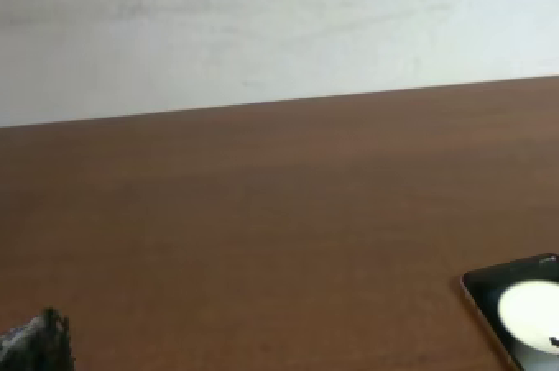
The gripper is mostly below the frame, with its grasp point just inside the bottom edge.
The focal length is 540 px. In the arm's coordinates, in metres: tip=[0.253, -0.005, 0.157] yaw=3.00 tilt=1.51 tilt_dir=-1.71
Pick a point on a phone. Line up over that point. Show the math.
Phone: at (531, 316)
Spot straight below the gripper: below the image
Gap right in the image ≈ 0.105 m
Gap up in the image ≈ 0.161 m
Image right, in the arm's axes = (cos(yaw), sin(yaw)) = (cos(3.00), sin(3.00)) = (-0.990, 0.141)
Image up, in the arm's axes = (-sin(yaw), cos(yaw)) = (-0.141, -0.990)
Move = gap right · image right + gap up · image up = 0.105 · (-0.990, 0.141) + 0.161 · (-0.141, -0.990) = (-0.127, -0.145) m
New position = tip + move = (0.253, -0.005) + (-0.127, -0.145) = (0.126, -0.150) m
Distance to move = √((-0.127)² + (-0.145)²) = 0.193 m
Lined up to begin with (within 0.02 m)? 0.193 ≥ 0.02, so no
